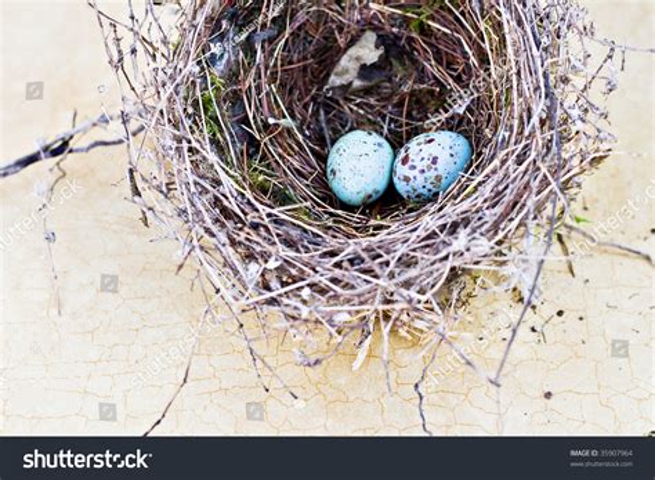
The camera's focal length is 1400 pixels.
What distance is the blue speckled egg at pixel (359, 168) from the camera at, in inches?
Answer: 17
